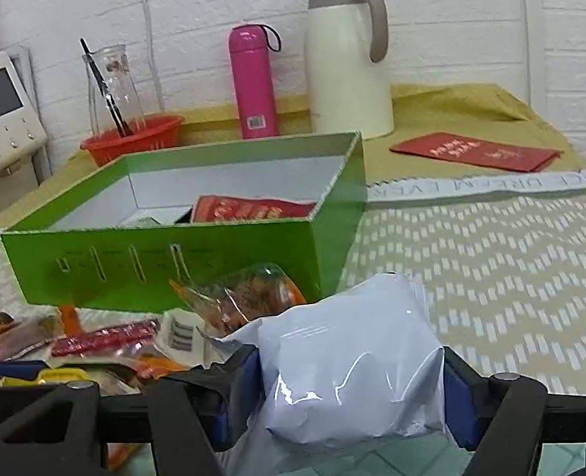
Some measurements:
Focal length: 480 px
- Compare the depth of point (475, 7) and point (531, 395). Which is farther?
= point (475, 7)
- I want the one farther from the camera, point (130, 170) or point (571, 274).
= point (130, 170)
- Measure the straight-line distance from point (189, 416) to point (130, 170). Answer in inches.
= 19.8
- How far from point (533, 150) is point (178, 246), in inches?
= 17.7
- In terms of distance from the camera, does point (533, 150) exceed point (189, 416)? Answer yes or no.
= Yes.
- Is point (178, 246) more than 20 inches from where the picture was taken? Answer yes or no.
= No.
